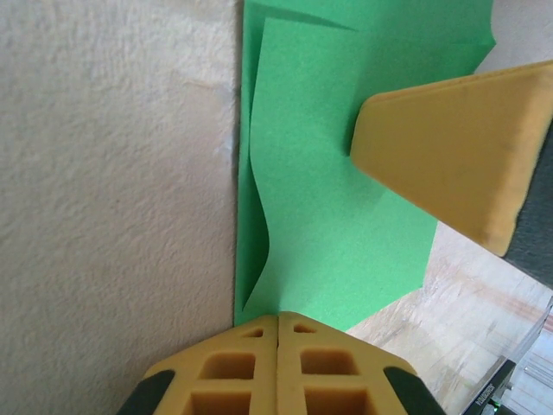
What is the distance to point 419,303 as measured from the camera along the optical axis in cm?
16.3

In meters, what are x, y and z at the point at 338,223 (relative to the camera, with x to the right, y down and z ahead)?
(0.019, 0.005, 0.096)

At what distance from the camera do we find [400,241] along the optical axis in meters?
0.124

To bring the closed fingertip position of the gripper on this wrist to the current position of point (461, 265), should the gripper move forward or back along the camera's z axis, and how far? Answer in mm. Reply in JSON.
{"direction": "forward", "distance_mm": 91}

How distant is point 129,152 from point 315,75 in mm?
42

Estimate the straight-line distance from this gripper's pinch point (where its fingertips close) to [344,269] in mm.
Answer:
29

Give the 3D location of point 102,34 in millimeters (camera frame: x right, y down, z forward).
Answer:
(-24, -24, 46)

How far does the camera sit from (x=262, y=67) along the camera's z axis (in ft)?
0.208

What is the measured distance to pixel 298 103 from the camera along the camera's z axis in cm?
7.2

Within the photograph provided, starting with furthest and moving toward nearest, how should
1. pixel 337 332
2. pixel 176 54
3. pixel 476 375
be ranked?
1. pixel 476 375
2. pixel 337 332
3. pixel 176 54

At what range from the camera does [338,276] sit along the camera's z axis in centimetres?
10.6

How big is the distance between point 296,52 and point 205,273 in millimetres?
49

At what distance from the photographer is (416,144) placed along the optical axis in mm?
72

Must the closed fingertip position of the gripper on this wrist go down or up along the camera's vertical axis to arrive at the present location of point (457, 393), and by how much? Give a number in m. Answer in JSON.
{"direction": "down", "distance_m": 0.140}

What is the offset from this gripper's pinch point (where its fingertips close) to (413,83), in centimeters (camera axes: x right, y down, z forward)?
(3.9, -6.9, 0.2)

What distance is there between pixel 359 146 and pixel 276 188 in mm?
24

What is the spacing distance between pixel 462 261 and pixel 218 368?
0.160m

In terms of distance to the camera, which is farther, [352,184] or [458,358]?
[458,358]

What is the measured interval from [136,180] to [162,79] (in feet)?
0.056

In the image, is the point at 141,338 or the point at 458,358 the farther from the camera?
the point at 458,358

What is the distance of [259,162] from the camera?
0.071 meters

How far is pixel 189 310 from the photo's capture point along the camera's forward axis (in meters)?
0.073

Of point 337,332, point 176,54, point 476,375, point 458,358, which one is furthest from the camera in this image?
point 476,375

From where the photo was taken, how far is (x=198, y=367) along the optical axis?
6.5 centimetres

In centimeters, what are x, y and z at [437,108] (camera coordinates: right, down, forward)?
(3.4, -2.0, 6.8)

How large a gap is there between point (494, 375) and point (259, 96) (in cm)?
51.1

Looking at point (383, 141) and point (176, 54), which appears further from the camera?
point (383, 141)
